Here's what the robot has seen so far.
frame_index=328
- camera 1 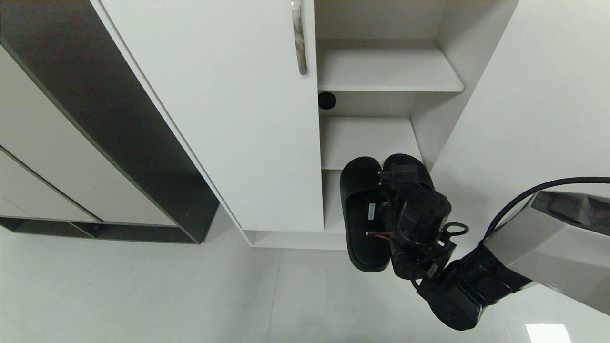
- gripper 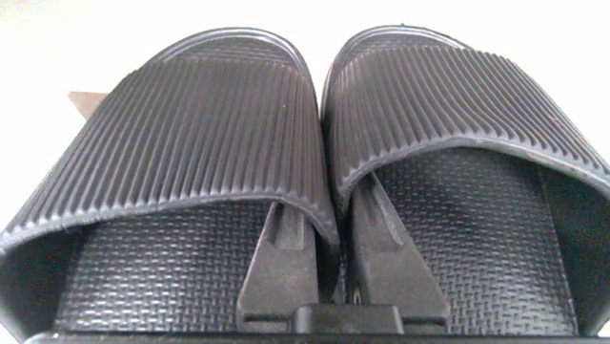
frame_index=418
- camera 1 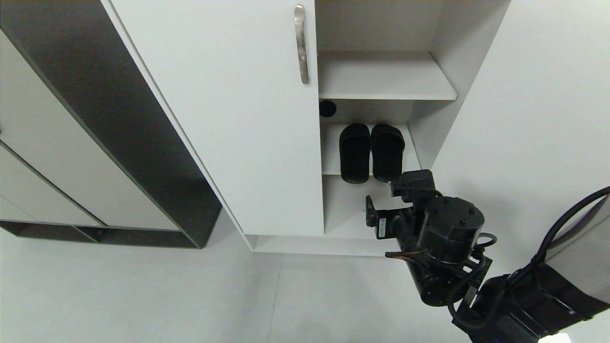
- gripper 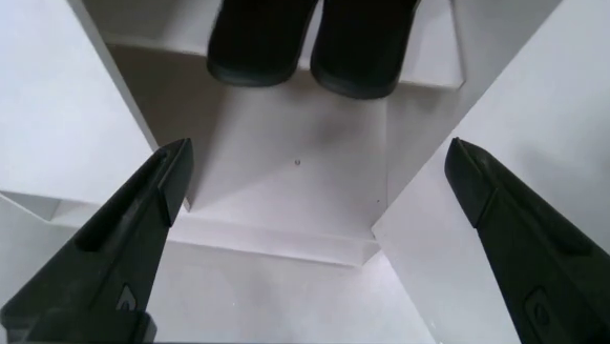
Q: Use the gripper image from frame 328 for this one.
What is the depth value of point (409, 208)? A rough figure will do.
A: Approximately 13 cm
